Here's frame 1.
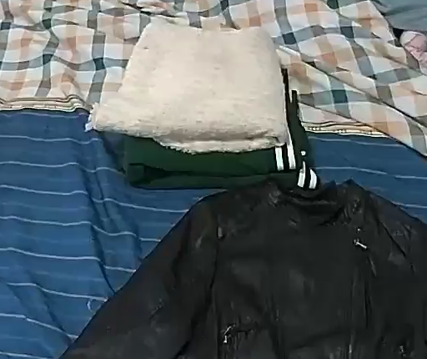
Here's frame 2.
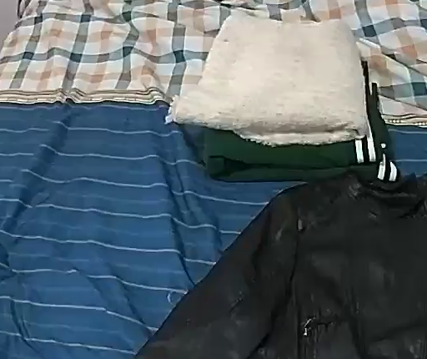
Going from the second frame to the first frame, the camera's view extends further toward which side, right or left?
right
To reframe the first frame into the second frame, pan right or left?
left
